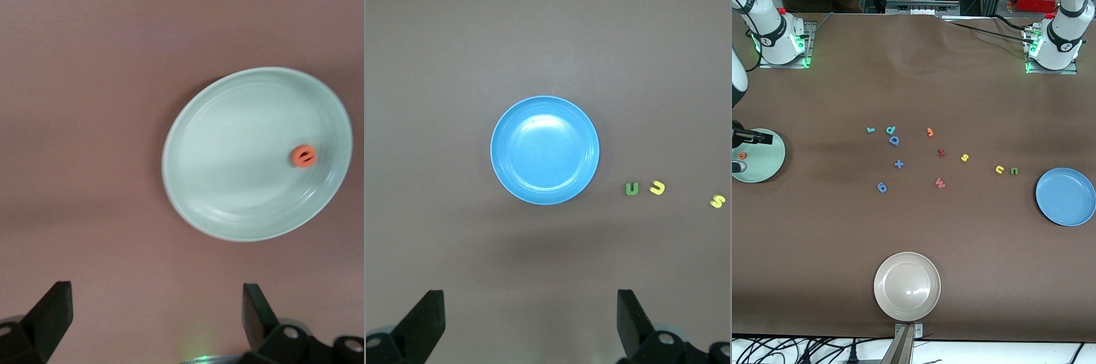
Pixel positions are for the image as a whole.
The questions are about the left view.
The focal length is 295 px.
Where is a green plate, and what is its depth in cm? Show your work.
Pixel: (238, 174)
Endpoints: (188, 222), (325, 86)
Size in the image = sqrt((325 - 188)**2 + (222 - 86)**2) = 193 px
Physical size ~ 19.8 cm
Distance = focal length * physical size / size in the image = 295 * 19.8 / 193 = 30.3 cm
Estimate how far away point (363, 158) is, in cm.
33.5
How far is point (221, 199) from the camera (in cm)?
34.9
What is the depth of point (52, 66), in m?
0.280
